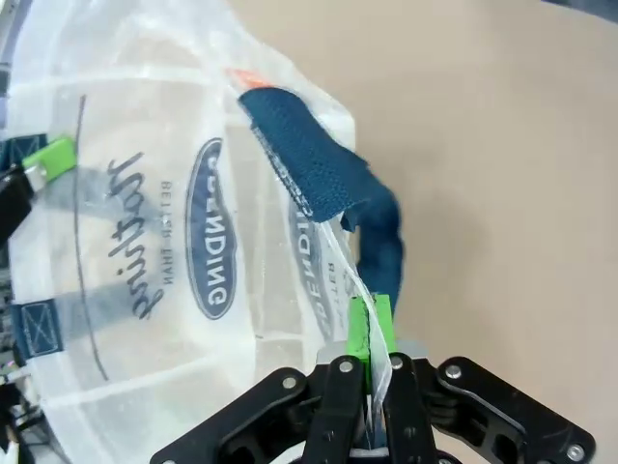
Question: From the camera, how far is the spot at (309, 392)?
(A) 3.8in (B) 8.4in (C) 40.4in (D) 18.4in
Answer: (A) 3.8in

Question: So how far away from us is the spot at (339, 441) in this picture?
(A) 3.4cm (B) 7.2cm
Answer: (B) 7.2cm

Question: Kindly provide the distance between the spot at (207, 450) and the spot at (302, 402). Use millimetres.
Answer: 31mm.

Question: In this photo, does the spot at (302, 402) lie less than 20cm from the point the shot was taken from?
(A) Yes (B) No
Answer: (A) Yes

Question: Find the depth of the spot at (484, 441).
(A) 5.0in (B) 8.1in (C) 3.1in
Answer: (C) 3.1in

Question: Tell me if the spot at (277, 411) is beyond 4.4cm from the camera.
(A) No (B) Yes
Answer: (B) Yes

